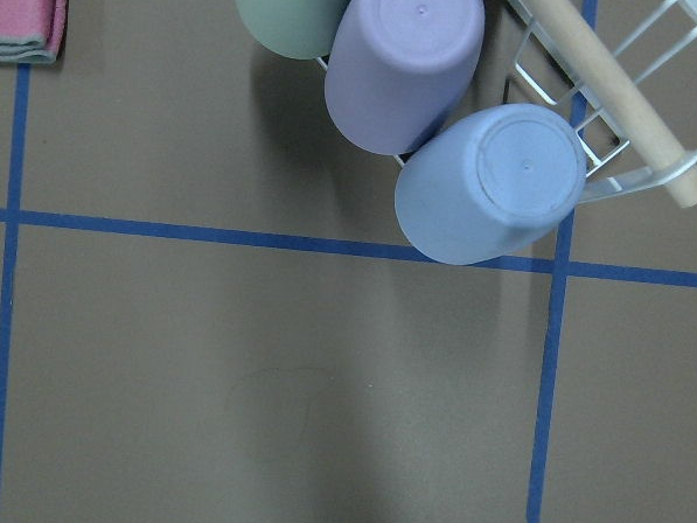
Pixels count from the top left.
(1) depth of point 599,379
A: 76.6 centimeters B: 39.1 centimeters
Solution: B
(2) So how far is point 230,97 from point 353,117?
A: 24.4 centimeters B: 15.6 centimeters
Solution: B
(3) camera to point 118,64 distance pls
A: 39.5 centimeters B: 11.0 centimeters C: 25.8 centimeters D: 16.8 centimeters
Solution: A
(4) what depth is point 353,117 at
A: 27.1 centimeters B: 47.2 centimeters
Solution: A
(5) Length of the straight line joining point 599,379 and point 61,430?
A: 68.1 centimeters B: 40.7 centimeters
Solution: B
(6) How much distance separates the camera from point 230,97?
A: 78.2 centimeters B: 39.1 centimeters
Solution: B
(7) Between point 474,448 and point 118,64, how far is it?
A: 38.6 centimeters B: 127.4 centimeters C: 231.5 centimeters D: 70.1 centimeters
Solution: A
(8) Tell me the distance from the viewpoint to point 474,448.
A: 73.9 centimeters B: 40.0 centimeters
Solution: B
